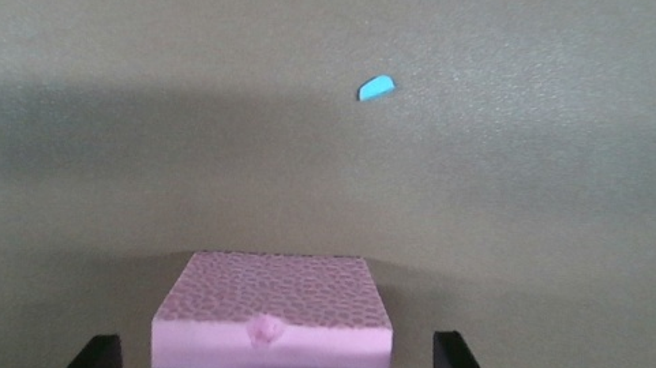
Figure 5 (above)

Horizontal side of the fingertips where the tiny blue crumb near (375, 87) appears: right
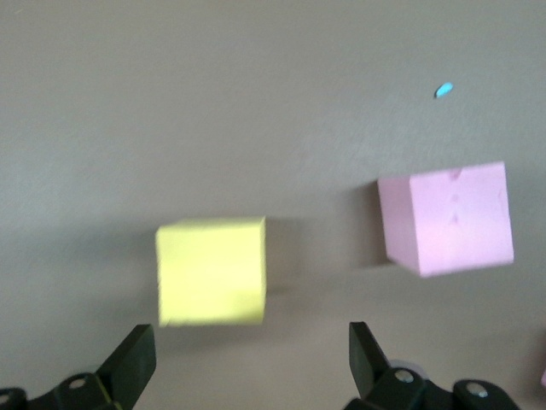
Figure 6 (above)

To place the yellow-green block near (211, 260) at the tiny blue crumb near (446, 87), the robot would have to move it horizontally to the right in the image.
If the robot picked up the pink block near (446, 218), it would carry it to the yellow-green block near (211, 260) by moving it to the left in the frame.
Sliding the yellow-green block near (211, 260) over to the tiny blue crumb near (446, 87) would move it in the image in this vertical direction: up.
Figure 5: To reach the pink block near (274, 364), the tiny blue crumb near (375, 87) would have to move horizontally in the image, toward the left.
